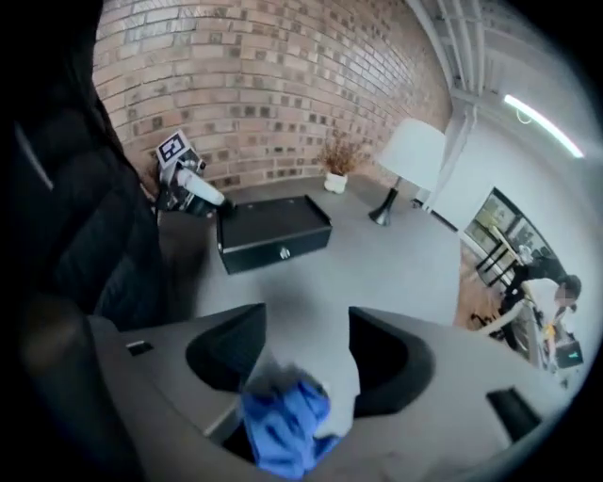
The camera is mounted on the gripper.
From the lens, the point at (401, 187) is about 1.842 m away.
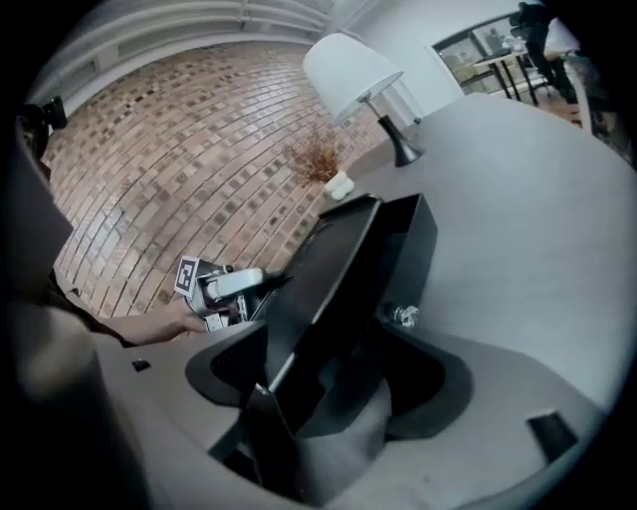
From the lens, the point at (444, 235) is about 0.153 m away.
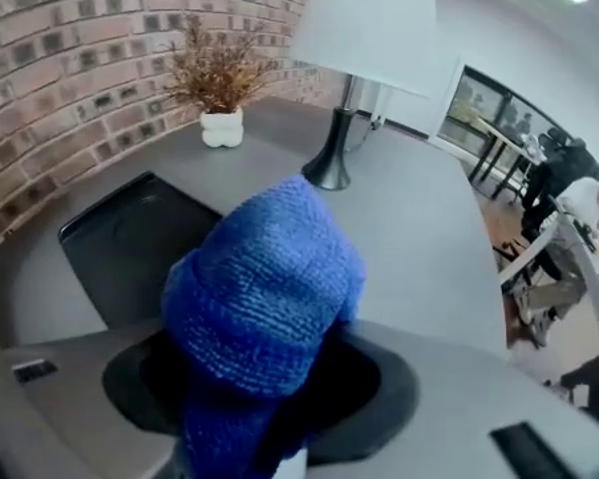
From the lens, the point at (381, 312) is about 0.240 m away.
